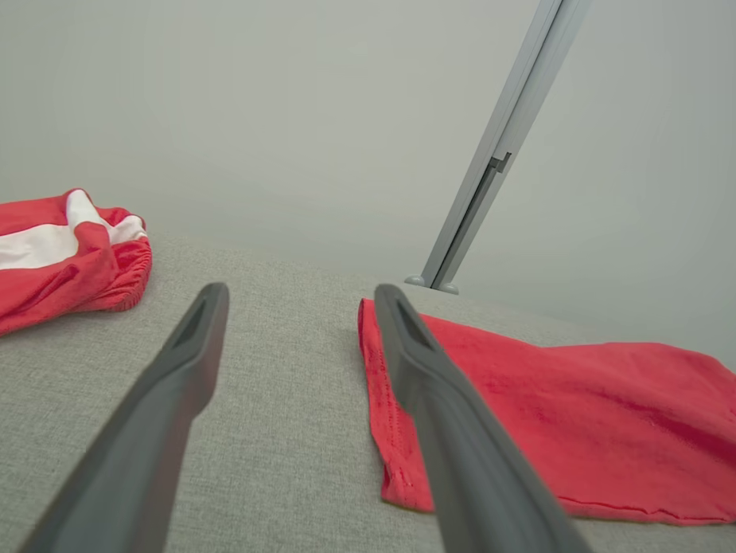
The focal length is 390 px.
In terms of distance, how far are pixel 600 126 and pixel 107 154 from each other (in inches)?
33.01

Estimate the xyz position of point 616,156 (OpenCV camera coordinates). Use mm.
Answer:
(414, -202, 704)

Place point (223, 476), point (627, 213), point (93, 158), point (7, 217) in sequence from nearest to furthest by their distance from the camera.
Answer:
1. point (223, 476)
2. point (7, 217)
3. point (93, 158)
4. point (627, 213)

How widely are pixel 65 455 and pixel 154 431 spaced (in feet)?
0.562

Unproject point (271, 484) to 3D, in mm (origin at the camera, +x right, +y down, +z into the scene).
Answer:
(-50, 109, 199)

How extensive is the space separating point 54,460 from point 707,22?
3.031 ft

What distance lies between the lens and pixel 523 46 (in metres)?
0.611

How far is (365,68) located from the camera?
605 millimetres

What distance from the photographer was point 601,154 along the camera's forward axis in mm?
703

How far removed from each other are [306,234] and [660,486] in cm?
59.2

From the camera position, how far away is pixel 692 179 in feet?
2.405

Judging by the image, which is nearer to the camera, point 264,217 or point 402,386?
point 402,386

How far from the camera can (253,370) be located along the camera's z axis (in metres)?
0.259

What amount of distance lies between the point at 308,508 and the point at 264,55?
0.615 meters

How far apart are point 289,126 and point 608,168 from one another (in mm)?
548

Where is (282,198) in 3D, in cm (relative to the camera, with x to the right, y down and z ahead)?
(-15.5, -14.1, 69.4)

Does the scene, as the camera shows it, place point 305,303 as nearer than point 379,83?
Yes

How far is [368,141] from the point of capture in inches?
25.95

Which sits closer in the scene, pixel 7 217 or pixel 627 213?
pixel 7 217

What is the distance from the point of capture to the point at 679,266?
2.671ft

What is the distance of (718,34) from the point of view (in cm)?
62.4

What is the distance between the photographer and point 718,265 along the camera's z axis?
2.684ft

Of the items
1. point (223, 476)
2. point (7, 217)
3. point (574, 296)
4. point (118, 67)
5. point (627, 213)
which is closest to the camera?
point (223, 476)
